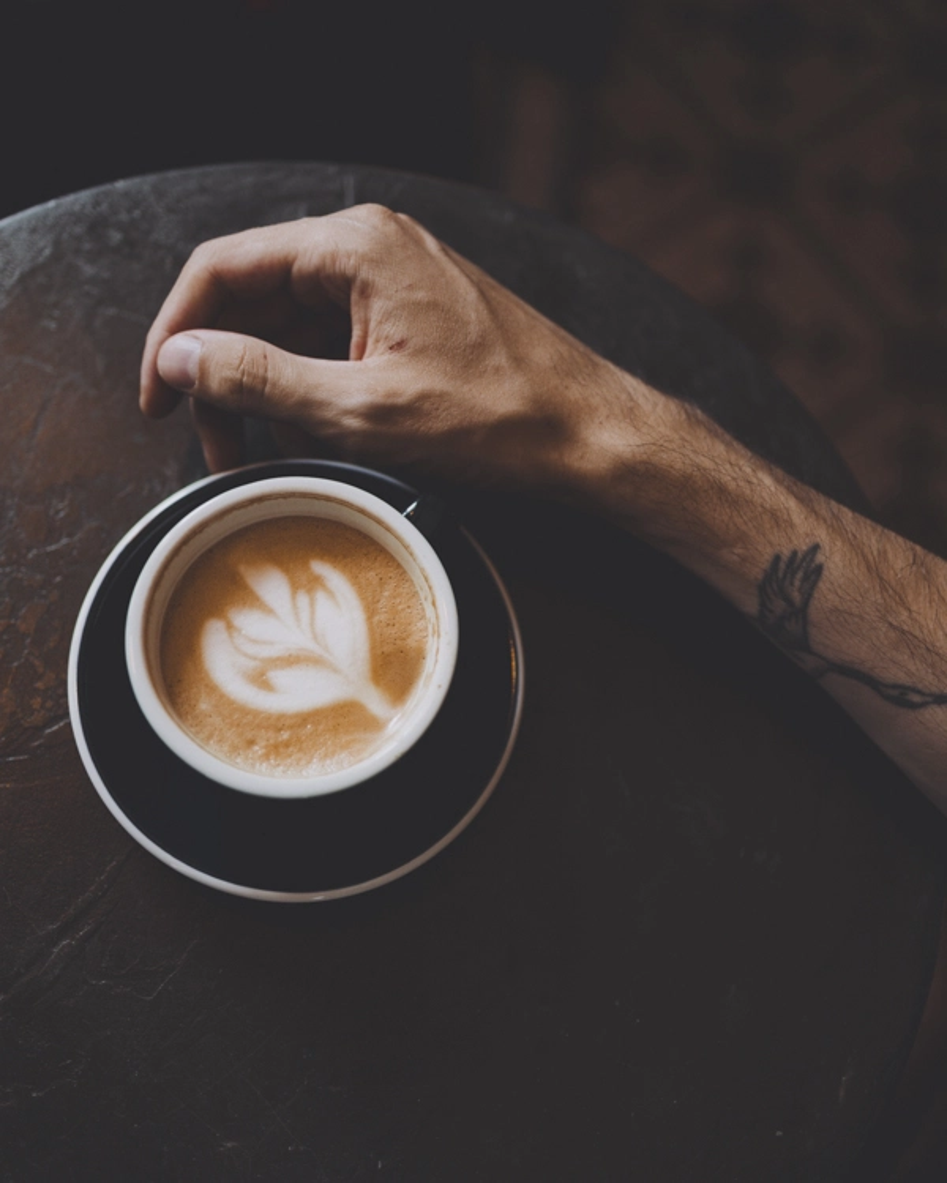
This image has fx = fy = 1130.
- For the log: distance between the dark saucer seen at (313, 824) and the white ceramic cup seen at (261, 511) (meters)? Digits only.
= 0.101
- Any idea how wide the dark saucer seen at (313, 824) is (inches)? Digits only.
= 5.5
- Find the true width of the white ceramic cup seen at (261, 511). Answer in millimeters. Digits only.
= 101
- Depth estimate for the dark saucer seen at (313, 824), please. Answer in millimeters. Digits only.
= 361
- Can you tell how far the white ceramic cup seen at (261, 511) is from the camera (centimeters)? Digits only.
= 35.7
